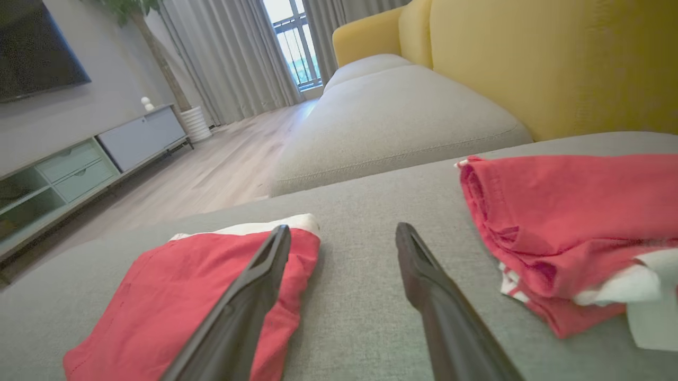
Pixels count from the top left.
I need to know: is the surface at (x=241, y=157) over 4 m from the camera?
no

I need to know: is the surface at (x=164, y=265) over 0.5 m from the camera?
no

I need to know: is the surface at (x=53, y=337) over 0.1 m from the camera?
yes

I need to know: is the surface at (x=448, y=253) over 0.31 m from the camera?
no

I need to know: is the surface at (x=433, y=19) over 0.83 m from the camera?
yes

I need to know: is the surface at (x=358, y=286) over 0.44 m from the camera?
no

